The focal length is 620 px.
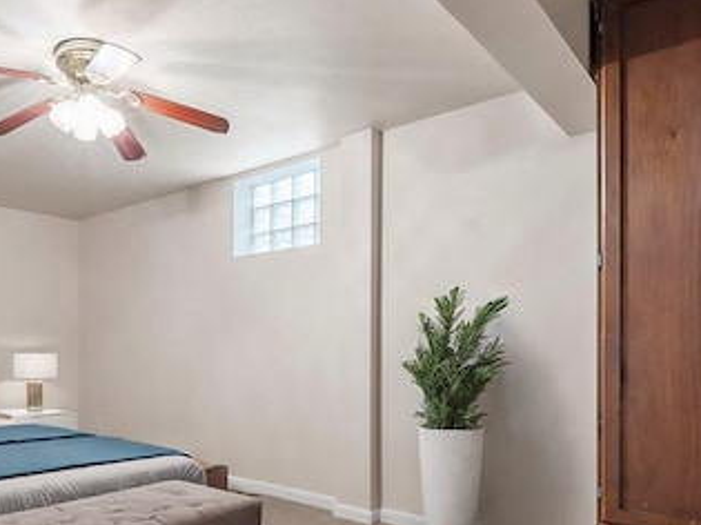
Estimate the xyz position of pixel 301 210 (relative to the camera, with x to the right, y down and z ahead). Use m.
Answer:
(-0.40, -0.37, 4.72)

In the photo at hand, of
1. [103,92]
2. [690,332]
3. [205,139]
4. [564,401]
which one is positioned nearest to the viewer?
[690,332]

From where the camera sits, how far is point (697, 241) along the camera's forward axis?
97.0 inches

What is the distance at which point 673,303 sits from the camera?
8.12 ft

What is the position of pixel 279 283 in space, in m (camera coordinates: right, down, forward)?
(-0.55, 0.17, 4.63)

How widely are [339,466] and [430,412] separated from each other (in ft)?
3.27

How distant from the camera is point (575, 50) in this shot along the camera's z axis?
8.89 ft

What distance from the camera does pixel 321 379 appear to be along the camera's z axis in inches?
170

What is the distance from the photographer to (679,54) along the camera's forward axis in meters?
2.60

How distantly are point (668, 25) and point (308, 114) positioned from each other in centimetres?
187

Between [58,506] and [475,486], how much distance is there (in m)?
2.14

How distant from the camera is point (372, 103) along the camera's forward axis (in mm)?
3784

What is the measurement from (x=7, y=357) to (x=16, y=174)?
1.88m

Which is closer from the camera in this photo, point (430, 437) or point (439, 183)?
point (430, 437)

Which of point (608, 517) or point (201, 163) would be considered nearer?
point (608, 517)

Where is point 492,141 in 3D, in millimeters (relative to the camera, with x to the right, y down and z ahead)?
(757, -655, 3838)

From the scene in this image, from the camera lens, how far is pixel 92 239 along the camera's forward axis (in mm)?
6069

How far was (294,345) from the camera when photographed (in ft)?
14.8

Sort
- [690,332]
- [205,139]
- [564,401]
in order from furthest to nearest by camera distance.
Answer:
[205,139]
[564,401]
[690,332]

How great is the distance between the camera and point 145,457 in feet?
10.2

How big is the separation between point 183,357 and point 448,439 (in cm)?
268

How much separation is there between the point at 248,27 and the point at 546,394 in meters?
2.39

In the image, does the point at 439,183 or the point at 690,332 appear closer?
the point at 690,332
